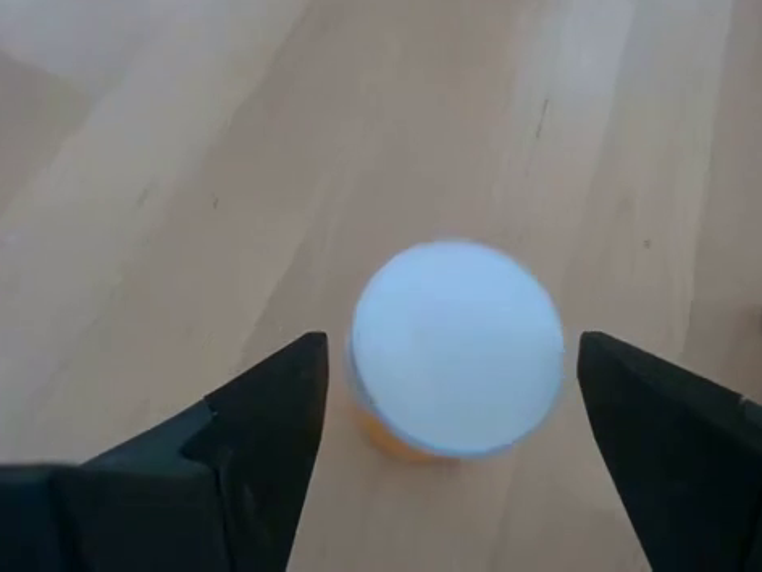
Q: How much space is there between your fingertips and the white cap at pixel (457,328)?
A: 0.9 centimetres
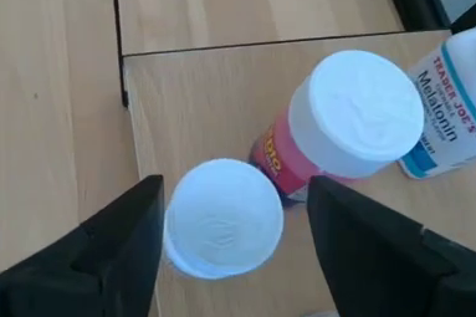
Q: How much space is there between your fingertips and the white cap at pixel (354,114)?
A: 4.5 centimetres
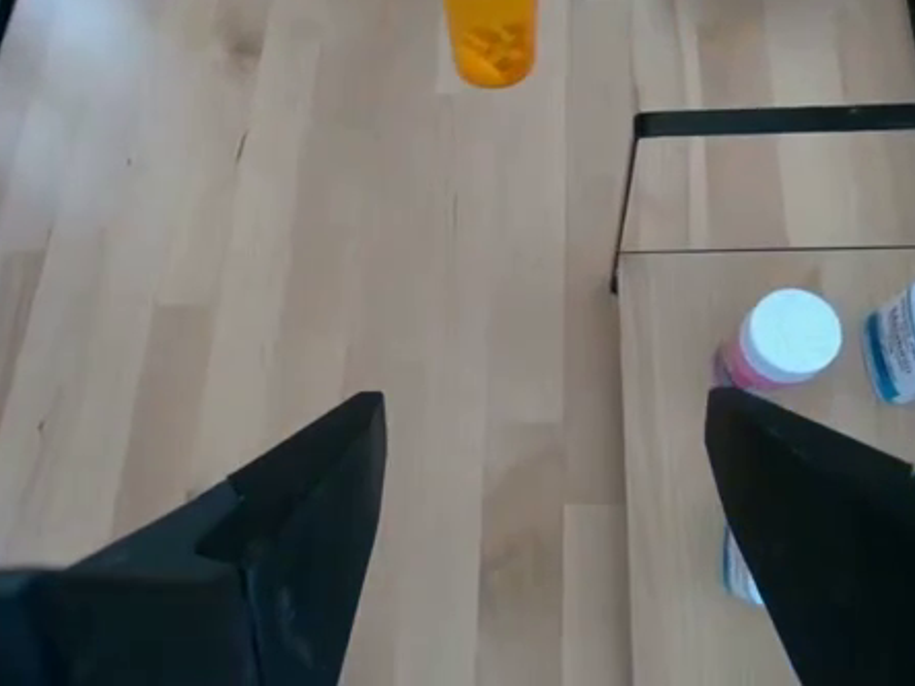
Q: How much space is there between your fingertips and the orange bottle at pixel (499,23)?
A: 22.0 centimetres
